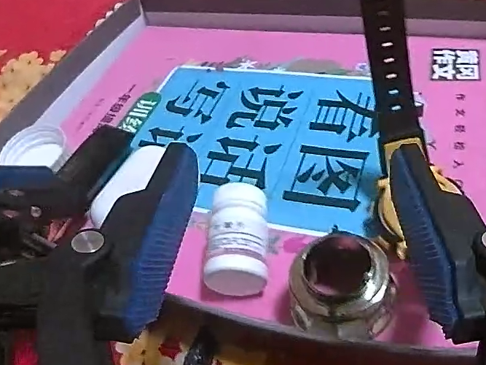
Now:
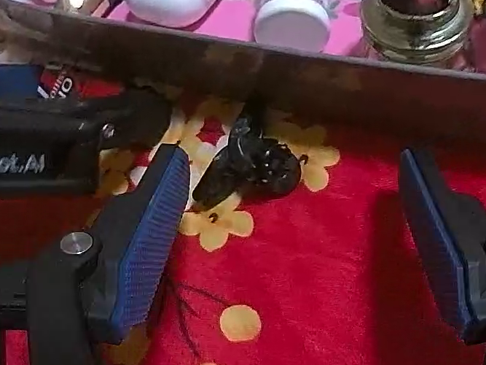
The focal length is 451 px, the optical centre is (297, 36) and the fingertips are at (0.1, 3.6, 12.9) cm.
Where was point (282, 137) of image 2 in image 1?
[228, 361]
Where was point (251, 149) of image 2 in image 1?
out of view
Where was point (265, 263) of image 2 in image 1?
out of view
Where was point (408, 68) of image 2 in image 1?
[328, 340]
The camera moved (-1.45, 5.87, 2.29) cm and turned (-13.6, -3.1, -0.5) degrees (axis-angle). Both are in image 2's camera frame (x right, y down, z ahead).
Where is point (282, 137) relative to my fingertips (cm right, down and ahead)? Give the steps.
In image 1: (228, 361)
Lens distortion: too large to triangulate
Depth ≈ 15.5 cm
Right of the camera = (x - centre x) × depth / focal length = (282 - 297) × 15.5 / 451 = -0.5 cm
Down from the camera = (y - centre y) × depth / focal length = (137 - 36) × 15.5 / 451 = 3.5 cm
From the fingertips = (right, down, depth) - fingertips = (-0.5, 3.5, 15.5) - (0.1, 3.6, 12.9) = (-0.6, -0.1, 2.6) cm
Would the fingertips close on that exact spot? no
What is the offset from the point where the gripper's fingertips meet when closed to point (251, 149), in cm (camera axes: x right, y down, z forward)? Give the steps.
In image 1: out of view, so can't triangulate
Depth ≈ 14.2 cm
Right of the camera = (x - centre x) × depth / focal length = (251 - 297) × 14.2 / 451 = -1.4 cm
Down from the camera = (y - centre y) × depth / focal length = (149 - 36) × 14.2 / 451 = 3.6 cm
From the fingertips = (right, down, depth) - fingertips = (-1.4, 3.6, 14.2) - (0.1, 3.6, 12.9) = (-1.5, 0.0, 1.3) cm
Would the fingertips close on that exact spot? maybe
